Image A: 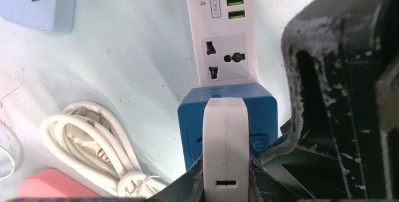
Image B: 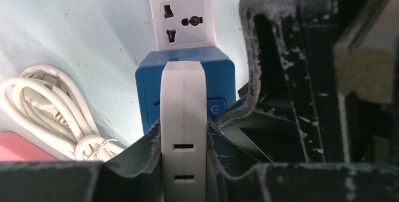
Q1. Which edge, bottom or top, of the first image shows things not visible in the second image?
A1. Top.

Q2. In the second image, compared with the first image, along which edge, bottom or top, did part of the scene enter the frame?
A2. Bottom.

